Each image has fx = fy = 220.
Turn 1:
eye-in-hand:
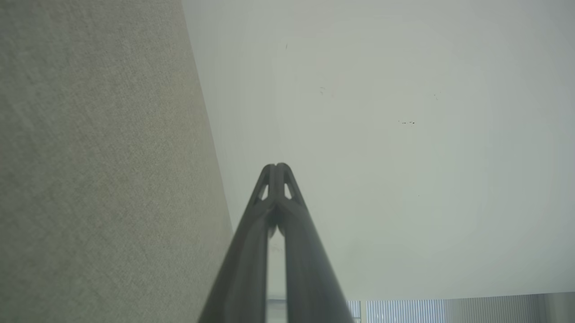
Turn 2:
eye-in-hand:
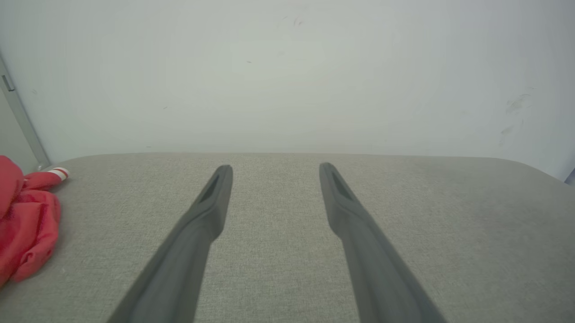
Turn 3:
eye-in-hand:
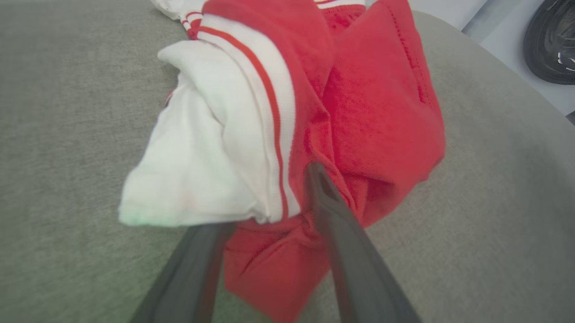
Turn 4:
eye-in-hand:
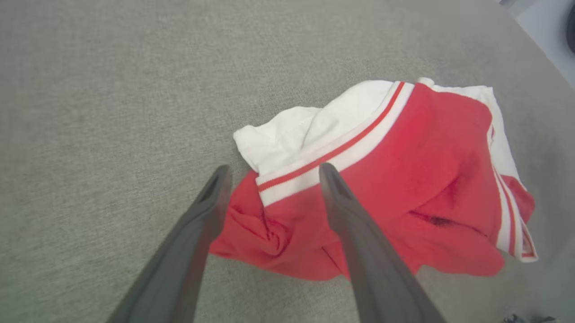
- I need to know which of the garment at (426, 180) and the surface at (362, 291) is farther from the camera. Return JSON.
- {"value": "garment at (426, 180)"}
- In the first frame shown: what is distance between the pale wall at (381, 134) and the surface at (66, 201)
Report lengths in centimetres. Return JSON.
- {"value_cm": 67.3}
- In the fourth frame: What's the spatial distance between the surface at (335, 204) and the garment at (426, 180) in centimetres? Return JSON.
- {"value_cm": 8.6}
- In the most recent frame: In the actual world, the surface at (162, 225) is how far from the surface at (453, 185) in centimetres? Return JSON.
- {"value_cm": 18.4}
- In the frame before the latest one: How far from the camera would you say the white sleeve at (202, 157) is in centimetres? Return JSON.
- {"value_cm": 8.0}
